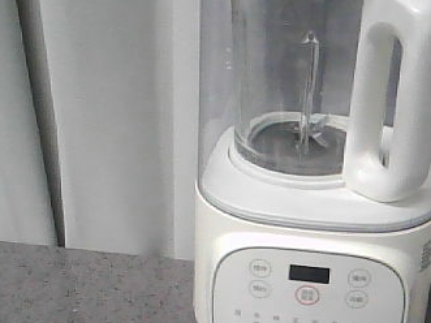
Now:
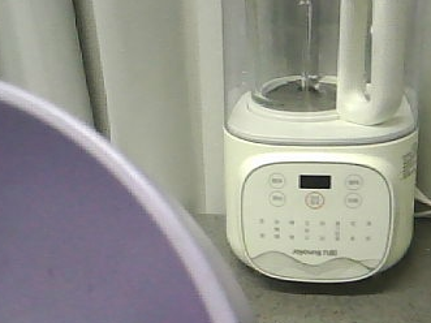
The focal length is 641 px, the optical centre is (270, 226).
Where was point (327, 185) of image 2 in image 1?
[325, 279]
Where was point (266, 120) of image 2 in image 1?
[251, 181]
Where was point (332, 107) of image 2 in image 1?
[337, 170]
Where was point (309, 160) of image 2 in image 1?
[303, 248]
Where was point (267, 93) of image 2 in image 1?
[255, 137]
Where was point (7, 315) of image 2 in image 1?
out of view
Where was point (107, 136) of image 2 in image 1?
[55, 161]
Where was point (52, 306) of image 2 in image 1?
out of view
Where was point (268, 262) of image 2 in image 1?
out of view
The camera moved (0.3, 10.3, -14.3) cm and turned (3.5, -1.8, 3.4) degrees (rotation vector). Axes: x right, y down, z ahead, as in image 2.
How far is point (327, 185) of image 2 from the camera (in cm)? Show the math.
Same point in image 1: (325, 279)
Lens distortion: small
Without the rotation = (325, 279) rotated by (-3.5, 1.8, -3.4) degrees = (350, 315)
Shift in y = 315 - 185 = 130 px
Pixels from centre = 315 - 226 = 89 px
Depth = (focal length · move down - pixels from centre · move ahead) / shift = (641 · 10.3 - 89 · (-14.3)) / 130 = (6602.3 - (-1272.7)) / 130 = 7875 / 130 = 60.6 cm
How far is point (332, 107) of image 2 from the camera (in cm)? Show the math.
Same point in image 1: (337, 170)
Lens distortion: small
Without the rotation = (337, 170) rotated by (-3.5, 1.8, -3.4) degrees = (355, 205)
Shift in y = 205 - 107 = 98 px
Pixels from centre = 205 - 226 = -21 px
Depth = (focal length · move down - pixels from centre · move ahead) / shift = (641 · 10.3 - (-21) · (-14.3)) / 98 = (6602.3 - 300.3) / 98 = 6302 / 98 = 64.3 cm
